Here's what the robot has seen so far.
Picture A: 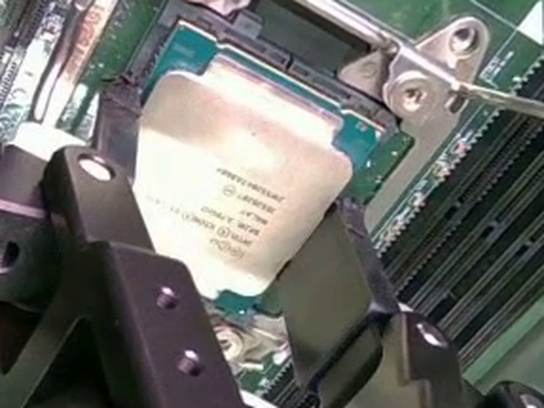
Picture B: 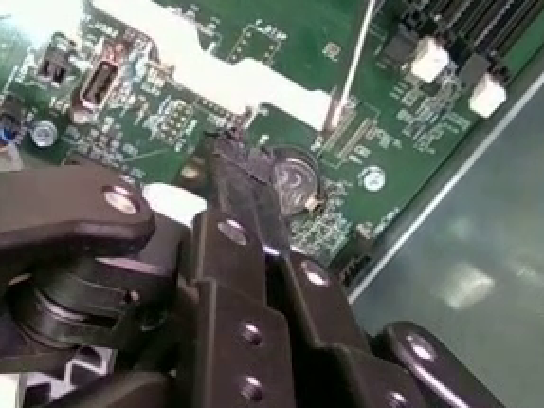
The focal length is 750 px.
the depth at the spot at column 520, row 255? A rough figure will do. approximately 20 centimeters
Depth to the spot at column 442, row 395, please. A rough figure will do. approximately 12 centimeters
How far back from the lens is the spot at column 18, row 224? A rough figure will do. approximately 10 centimeters
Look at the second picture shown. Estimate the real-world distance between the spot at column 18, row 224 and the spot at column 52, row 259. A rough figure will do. approximately 1 centimeter
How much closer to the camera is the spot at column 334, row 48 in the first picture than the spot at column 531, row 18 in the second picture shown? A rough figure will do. 7 centimeters
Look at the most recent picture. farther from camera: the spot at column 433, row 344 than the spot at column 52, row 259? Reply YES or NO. YES
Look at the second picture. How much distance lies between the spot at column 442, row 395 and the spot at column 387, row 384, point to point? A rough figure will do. approximately 2 centimeters
